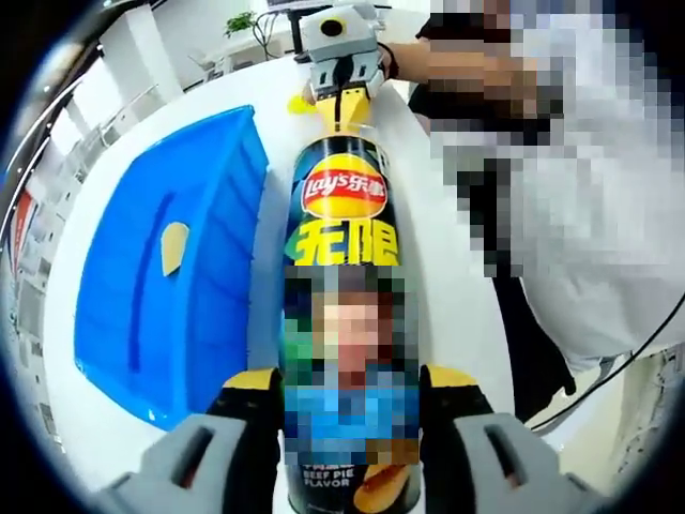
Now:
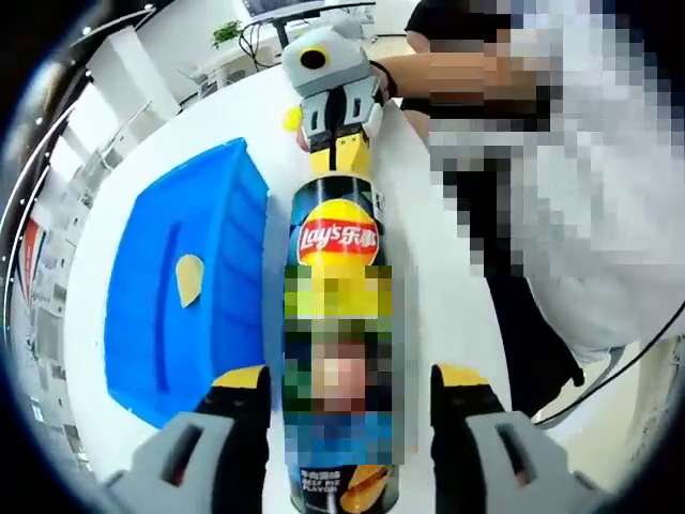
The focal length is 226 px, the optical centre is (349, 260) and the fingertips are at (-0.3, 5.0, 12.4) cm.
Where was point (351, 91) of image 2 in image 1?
[358, 60]
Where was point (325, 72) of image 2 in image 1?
[340, 40]
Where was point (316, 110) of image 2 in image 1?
[325, 72]
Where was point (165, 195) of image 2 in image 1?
[162, 161]
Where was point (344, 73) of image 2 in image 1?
[355, 43]
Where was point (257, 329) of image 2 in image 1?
[245, 305]
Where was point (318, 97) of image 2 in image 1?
[328, 63]
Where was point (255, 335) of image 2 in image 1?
[242, 312]
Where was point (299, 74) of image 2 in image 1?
[316, 39]
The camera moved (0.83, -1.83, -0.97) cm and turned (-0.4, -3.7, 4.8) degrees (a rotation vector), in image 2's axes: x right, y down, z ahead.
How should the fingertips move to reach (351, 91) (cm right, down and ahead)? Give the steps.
Same point in image 1: (358, 60)
Lens distortion: too large to triangulate
Estimated depth: about 17.4 cm
Right of the camera: about 0.2 cm
Down from the camera: about -16.4 cm
From the fingertips = (right, down, depth) - fingertips = (0.2, -16.4, 17.4) - (-0.3, 5.0, 12.4) = (0.5, -21.4, 5.0) cm
Would the fingertips close on that exact spot? no
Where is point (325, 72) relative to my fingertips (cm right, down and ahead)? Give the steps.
Same point in image 1: (340, 40)
Lens distortion: too large to triangulate
Estimated depth: about 15.6 cm
Right of the camera: about -2.2 cm
Down from the camera: about -17.7 cm
From the fingertips = (right, down, depth) - fingertips = (-2.2, -17.7, 15.6) - (-0.3, 5.0, 12.4) = (-1.9, -22.7, 3.2) cm
Would the fingertips close on that exact spot? no
